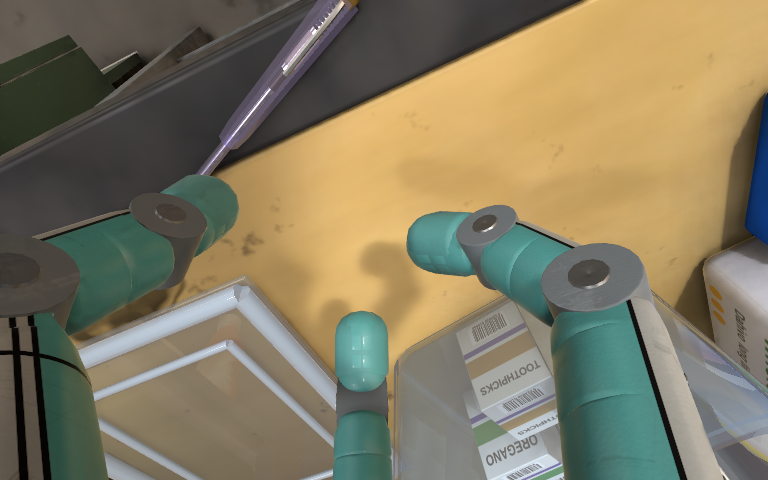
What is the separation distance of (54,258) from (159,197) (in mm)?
31

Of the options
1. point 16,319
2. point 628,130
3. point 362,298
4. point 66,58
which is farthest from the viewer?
point 66,58

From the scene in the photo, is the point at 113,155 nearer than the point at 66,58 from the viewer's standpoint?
Yes

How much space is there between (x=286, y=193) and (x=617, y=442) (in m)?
0.183

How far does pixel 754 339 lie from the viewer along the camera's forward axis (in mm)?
255

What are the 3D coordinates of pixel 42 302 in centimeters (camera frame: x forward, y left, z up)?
(6.2, 5.0, -0.9)

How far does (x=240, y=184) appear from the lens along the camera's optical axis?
206mm

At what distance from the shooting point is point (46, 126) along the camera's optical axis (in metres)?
0.521

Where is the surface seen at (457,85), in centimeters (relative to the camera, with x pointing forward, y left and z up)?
(18.9, -3.3, 6.9)

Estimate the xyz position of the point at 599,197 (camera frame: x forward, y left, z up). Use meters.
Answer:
(0.236, -0.120, 0.024)

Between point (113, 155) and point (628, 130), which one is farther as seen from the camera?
point (628, 130)

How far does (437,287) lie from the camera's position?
26.3cm

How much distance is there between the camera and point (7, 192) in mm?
194

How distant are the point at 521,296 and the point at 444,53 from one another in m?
0.129

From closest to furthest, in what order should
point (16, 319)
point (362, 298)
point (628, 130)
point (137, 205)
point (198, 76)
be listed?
point (16, 319) < point (137, 205) < point (198, 76) < point (628, 130) < point (362, 298)

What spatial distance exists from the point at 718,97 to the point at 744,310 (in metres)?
0.127

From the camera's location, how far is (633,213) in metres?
0.246

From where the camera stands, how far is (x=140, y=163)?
194 millimetres

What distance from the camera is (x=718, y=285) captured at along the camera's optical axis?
0.861 ft

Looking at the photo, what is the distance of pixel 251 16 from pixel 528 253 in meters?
0.845

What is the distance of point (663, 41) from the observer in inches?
7.40

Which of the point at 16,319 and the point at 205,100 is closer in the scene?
the point at 16,319

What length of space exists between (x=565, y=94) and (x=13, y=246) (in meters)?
0.206
